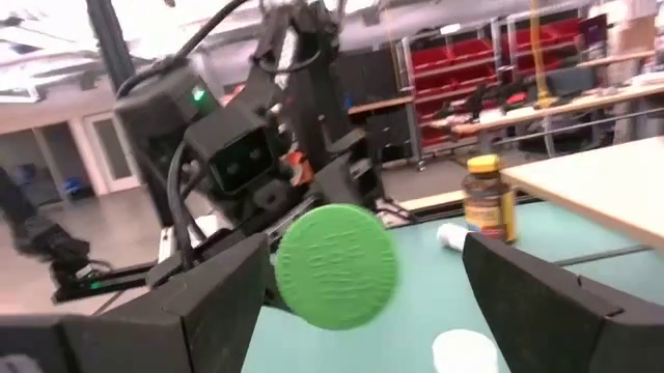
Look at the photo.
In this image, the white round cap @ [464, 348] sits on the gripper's right.
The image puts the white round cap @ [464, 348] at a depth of 232 mm.
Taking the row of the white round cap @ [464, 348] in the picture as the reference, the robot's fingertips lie above it.
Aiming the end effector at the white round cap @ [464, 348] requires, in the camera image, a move down.
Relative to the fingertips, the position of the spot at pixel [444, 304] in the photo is lower.
